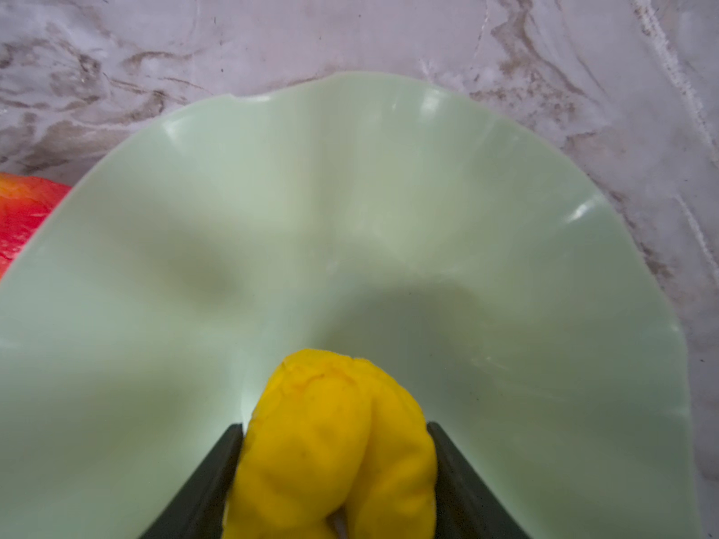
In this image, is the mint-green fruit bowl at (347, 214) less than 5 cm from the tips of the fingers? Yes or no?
no
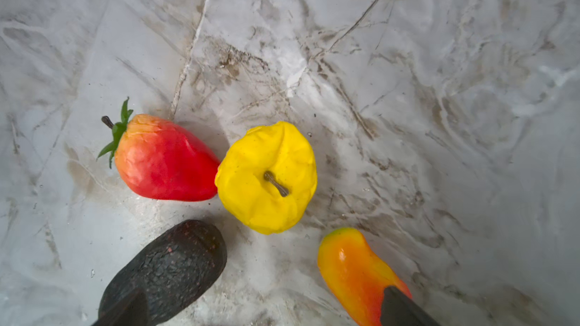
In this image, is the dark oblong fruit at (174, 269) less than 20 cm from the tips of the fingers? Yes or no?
yes
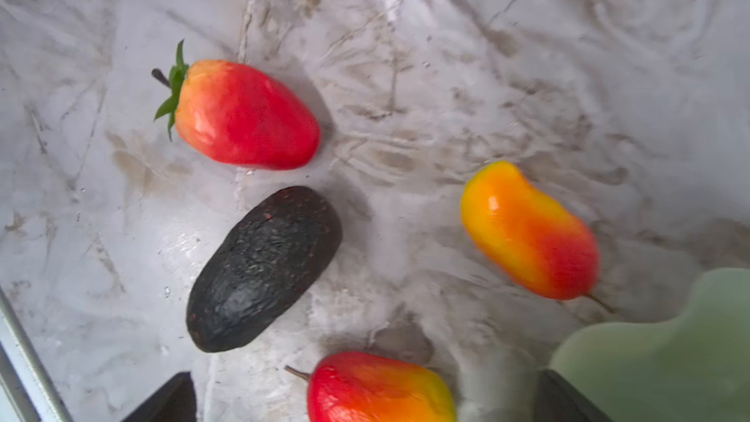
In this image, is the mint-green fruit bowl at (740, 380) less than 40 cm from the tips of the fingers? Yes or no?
yes
